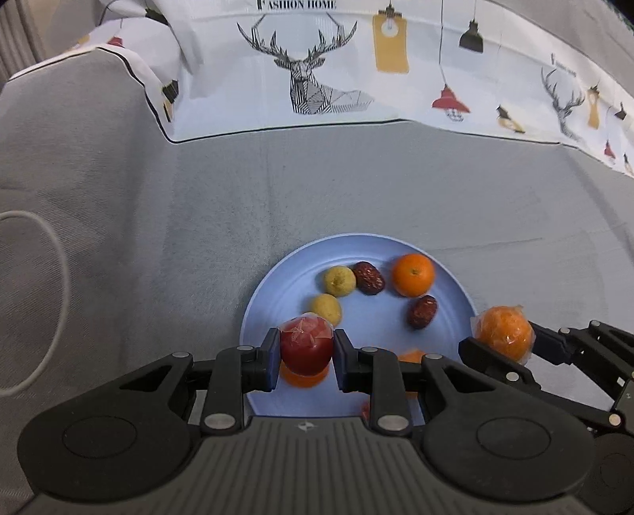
<question>What depth would a depth sensor at the camera report for the point at [341, 236]?
(A) 12 cm (B) 17 cm (C) 35 cm (D) 25 cm</question>
<answer>(D)</answer>
<question>what depth is the point at [510, 267] at
(A) 16 cm (B) 45 cm (C) 27 cm</question>
<answer>(C)</answer>
<question>In three-dimensional space, how far apart are the point at [281, 396] and the point at [532, 197]?
(A) 74 cm (B) 41 cm (C) 23 cm</question>
<answer>(B)</answer>
<question>Work out which of the point at [330, 45] and the point at [552, 273] is closer to the camera.
(A) the point at [330, 45] (B) the point at [552, 273]</question>
<answer>(B)</answer>
<question>Does the point at [184, 116] sit beyond the 27 cm mark from the camera?
(A) Yes (B) No</question>
<answer>(A)</answer>
